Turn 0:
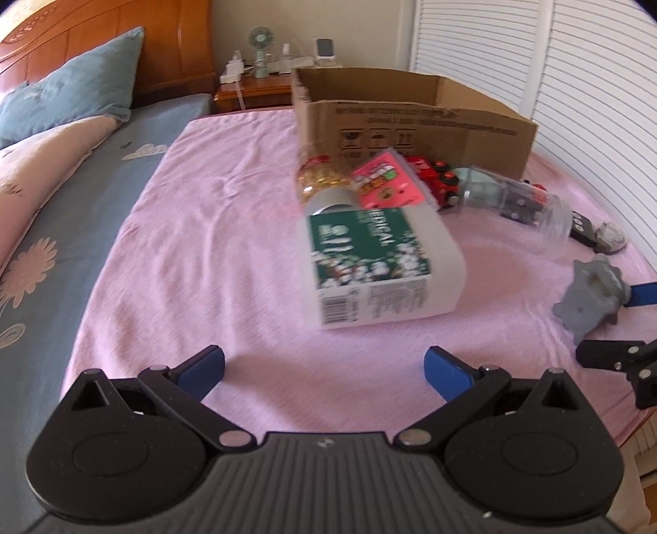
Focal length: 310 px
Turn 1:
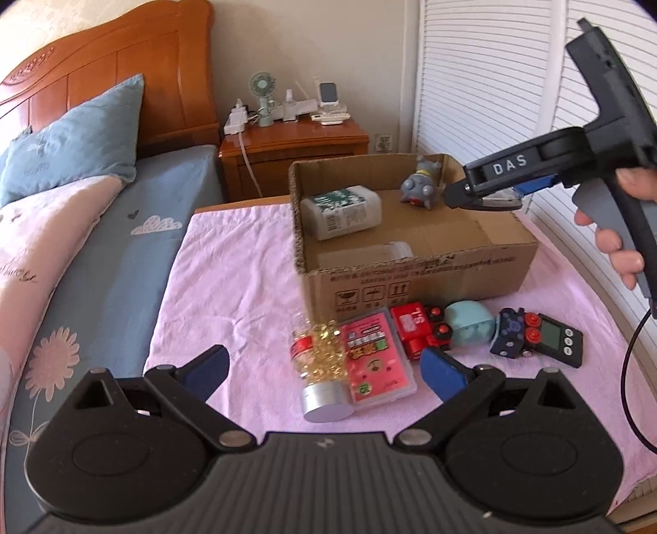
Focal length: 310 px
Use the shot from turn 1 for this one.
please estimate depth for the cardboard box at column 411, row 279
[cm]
The depth is 26.7 cm.
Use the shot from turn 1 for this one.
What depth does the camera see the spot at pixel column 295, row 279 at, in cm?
35.0 cm.
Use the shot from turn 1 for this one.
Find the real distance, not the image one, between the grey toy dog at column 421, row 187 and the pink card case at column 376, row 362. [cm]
27.2 cm or so.
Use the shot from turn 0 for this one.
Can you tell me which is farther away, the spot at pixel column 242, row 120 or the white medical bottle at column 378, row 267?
The spot at pixel column 242, row 120 is the farther one.
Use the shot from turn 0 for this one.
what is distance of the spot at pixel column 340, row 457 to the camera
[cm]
The camera is 5.4 cm from the spot at pixel column 340, row 457.
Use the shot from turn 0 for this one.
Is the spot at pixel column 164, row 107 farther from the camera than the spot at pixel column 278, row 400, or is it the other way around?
That would be the spot at pixel column 164, row 107.
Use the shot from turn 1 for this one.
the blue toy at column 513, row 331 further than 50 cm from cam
No.
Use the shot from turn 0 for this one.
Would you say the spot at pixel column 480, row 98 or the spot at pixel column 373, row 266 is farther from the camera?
Looks like the spot at pixel column 480, row 98.
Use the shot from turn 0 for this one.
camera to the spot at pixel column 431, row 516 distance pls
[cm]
Approximately 3.7 cm.
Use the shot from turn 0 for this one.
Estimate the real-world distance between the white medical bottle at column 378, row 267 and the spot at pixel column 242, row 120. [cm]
Roughly 37.8 cm.
